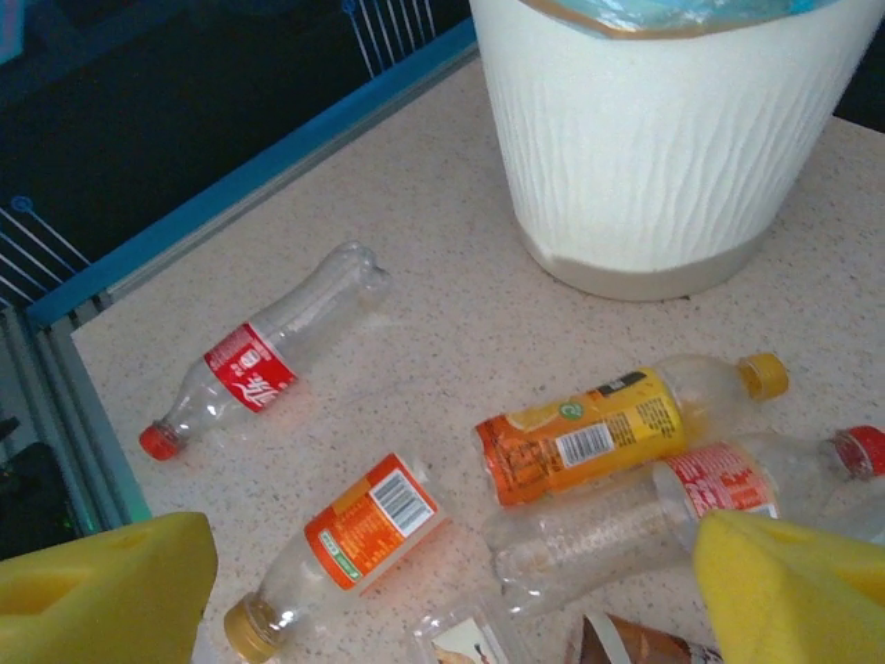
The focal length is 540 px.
Operator: How big is the orange-label bottle at pixel column 618, row 425 along its longest side? A rough figure will do. Tell me briefly.
Robot: 12 centimetres end to end.
Operator: Which is nearest the camera out of the pink-labelled bottle at pixel column 238, row 379 and the orange-label bottle at pixel column 618, row 425? Answer in a sentence.
Robot: The orange-label bottle is in front.
Operator: Please, the length of the pink-labelled bottle at pixel column 238, row 379? A rough figure will do. Tell me briefly.
Robot: Estimated 24 centimetres.
Operator: Is the pink-labelled bottle at pixel column 238, row 379 more than 3 centimetres wide, edge to edge?
Robot: yes
